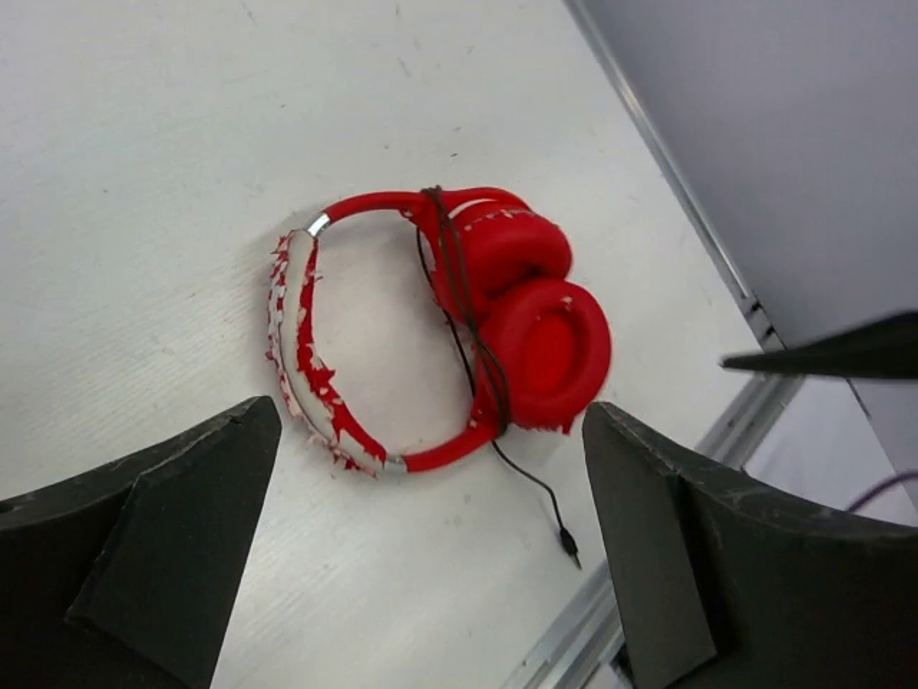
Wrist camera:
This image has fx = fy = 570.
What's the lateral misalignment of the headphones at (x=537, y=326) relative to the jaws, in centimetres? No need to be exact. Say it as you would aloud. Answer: right: six centimetres
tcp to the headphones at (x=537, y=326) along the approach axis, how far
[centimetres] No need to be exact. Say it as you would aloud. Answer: fourteen centimetres
